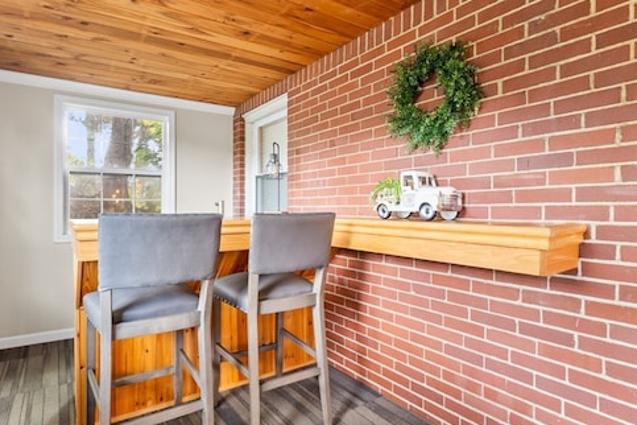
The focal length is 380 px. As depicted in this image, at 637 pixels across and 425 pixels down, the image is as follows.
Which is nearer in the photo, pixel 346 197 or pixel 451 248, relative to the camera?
pixel 451 248

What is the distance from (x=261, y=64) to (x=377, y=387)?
2.44 meters

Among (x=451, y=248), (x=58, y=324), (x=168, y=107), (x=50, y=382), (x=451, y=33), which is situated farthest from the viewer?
(x=168, y=107)

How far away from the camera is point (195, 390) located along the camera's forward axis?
2259mm

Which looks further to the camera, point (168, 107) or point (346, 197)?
point (168, 107)

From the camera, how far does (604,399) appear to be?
1.47m

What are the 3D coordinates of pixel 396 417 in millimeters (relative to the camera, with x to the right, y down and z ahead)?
(426, 1139, 2138)

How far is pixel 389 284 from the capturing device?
2332 millimetres

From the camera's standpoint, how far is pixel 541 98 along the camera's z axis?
1.65 metres

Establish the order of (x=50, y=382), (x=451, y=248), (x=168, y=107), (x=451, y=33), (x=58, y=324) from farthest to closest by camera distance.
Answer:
1. (x=168, y=107)
2. (x=58, y=324)
3. (x=50, y=382)
4. (x=451, y=33)
5. (x=451, y=248)

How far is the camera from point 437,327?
6.75ft

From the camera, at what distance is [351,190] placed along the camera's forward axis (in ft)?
8.55

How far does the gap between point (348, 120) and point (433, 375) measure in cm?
164

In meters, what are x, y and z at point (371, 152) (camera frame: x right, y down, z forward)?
(0.33, -0.38, 2.45)

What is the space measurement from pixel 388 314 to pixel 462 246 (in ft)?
2.91

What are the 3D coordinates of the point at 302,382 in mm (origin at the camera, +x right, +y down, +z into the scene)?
(-110, 1119, 2506)

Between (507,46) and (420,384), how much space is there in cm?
175

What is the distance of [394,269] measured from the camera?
7.53 feet

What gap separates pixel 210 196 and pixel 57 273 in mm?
1585

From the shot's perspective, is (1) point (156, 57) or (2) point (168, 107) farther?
(2) point (168, 107)

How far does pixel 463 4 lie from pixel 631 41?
2.47ft

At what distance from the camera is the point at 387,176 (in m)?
2.32

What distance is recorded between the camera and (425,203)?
1925 millimetres
